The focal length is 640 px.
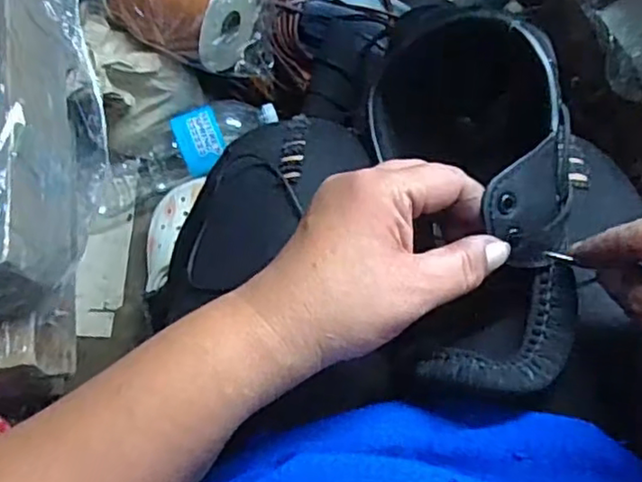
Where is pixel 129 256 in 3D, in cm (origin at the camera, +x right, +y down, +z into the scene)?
(-23.8, 2.0, 79.9)

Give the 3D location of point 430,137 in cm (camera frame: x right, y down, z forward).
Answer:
(6.9, -6.5, 40.6)

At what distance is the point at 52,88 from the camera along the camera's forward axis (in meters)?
0.600

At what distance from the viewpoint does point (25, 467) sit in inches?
9.08

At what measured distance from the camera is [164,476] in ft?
0.784

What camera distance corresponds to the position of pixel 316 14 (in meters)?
0.784

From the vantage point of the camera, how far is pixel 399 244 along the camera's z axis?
0.877 feet

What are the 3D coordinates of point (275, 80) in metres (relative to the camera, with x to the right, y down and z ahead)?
(-0.055, -0.192, 0.778)

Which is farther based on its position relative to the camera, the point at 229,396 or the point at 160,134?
the point at 160,134

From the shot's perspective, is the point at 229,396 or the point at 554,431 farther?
the point at 554,431

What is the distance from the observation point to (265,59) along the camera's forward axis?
0.768 m

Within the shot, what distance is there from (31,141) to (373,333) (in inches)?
15.64

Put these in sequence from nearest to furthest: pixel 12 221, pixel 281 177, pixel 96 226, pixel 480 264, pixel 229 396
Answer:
pixel 229 396 → pixel 480 264 → pixel 281 177 → pixel 12 221 → pixel 96 226

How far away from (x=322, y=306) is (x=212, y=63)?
54.4 centimetres

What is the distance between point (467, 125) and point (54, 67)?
16.09 inches

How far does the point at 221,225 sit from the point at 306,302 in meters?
0.128

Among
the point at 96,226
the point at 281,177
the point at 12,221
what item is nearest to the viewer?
the point at 281,177

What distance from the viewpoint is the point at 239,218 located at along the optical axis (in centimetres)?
36.1

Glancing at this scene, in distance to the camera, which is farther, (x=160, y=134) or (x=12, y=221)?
(x=160, y=134)

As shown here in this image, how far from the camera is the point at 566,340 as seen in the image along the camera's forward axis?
30.1 cm

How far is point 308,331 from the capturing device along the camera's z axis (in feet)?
0.825

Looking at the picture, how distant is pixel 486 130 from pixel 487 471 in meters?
0.217

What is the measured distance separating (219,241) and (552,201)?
0.584ft
